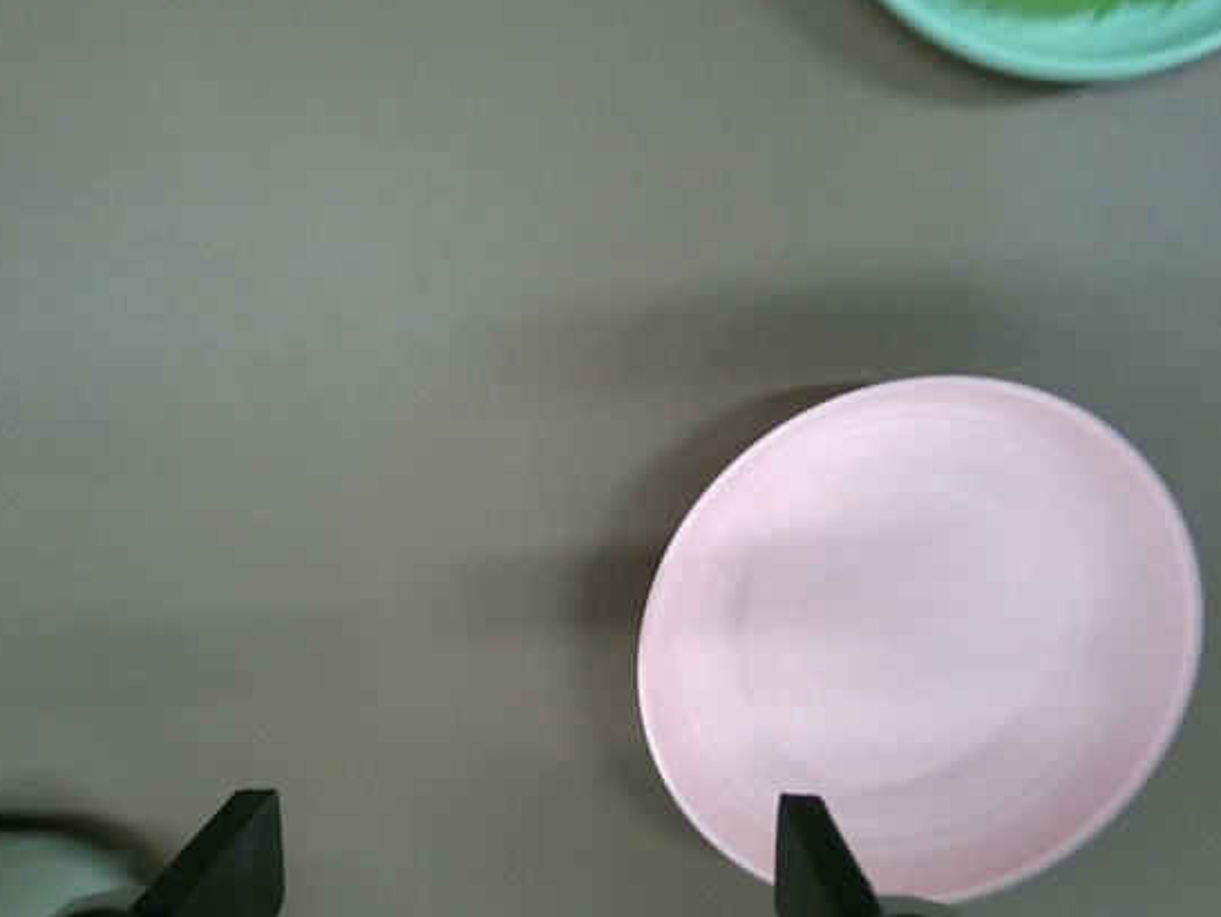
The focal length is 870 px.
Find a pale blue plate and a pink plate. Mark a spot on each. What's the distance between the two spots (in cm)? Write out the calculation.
Pale blue plate: at (1134, 41), depth ≈ 27.2 cm
Pink plate: at (924, 611), depth ≈ 32.5 cm
Difference in the image plane ≈ 19.2 cm
Depth difference = 32.5 − 27.2 = 5.3 cm
Straight-line distance = √(difference in the image plane² + depth difference²) = √(19.2² + 5.3²) = 19.9 cm
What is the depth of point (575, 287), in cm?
29.6
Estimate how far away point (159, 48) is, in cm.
27.6
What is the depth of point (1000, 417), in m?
0.297
